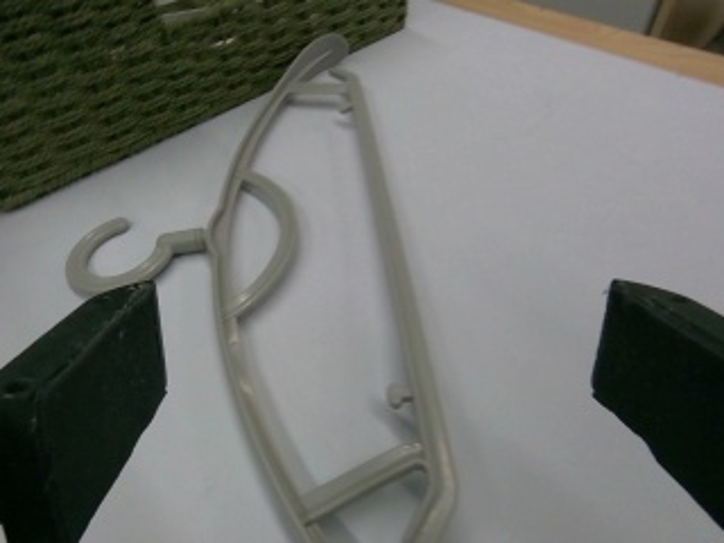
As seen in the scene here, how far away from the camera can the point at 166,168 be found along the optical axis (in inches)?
12.91

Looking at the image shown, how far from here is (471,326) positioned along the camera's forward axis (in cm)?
23.6

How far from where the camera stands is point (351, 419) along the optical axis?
207mm

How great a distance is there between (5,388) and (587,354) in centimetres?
22.0

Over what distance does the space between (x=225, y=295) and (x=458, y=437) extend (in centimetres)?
13.3

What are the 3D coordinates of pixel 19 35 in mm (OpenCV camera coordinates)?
(-191, -132, 262)

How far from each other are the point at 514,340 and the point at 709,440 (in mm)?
156

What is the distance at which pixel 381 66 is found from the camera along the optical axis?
16.15 inches

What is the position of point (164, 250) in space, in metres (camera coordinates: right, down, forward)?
(-0.111, -0.012, 0.268)

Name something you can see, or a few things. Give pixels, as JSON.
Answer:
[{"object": "hanger", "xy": [354, 281]}]

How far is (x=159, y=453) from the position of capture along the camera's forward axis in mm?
198

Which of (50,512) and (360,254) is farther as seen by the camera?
(360,254)

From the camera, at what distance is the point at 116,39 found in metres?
0.294

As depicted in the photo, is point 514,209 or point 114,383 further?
point 514,209

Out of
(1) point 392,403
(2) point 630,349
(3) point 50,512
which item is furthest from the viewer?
(1) point 392,403

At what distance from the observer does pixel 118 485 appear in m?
0.190

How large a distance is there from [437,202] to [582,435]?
149 mm

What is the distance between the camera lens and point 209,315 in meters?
0.246
